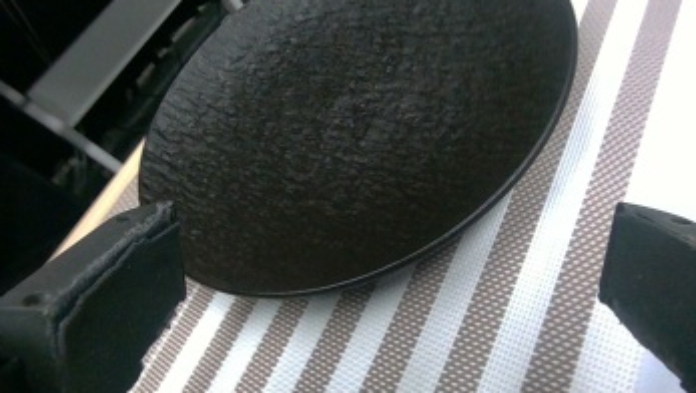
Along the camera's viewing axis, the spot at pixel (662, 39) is 6.5 in out.
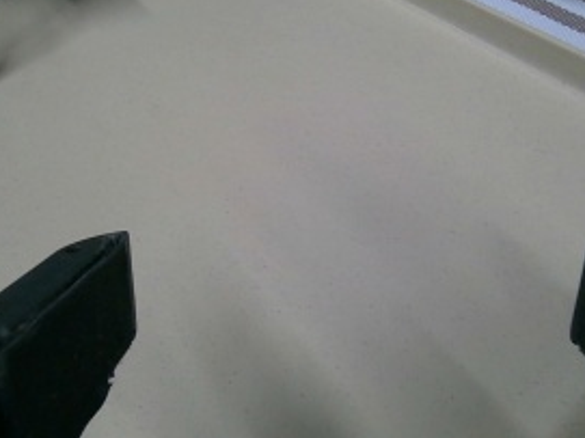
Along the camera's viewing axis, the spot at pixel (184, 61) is 8.5 in out.
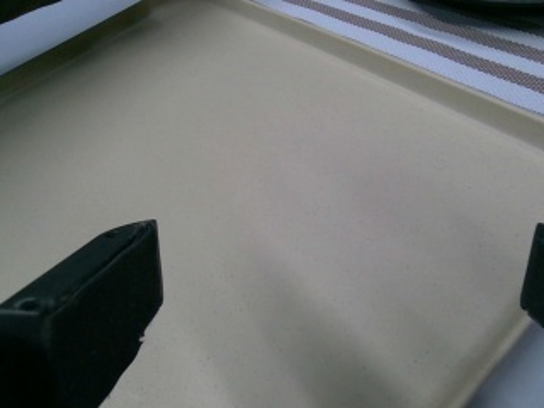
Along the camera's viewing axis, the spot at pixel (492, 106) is 6.5 in out.
